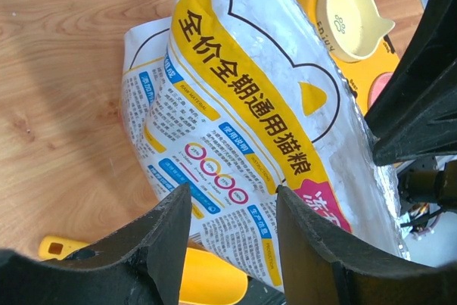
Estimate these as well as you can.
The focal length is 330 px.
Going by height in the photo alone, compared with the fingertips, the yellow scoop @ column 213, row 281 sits lower.
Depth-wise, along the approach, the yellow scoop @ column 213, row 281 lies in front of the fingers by 44 mm.
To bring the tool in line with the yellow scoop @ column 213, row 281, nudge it left.
